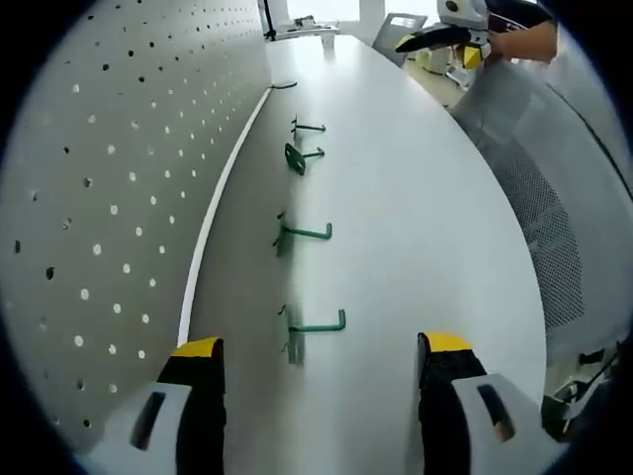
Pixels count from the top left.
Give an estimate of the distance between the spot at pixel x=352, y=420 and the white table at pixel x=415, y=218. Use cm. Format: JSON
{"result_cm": 17.6}
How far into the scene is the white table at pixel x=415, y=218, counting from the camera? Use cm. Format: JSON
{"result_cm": 17.9}
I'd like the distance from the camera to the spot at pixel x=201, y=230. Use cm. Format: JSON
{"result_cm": 17.8}
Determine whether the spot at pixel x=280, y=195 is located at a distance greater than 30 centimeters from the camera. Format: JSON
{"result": false}
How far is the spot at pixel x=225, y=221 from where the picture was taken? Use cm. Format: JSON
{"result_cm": 19.1}
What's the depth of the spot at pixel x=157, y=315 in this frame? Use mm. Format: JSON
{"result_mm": 110}
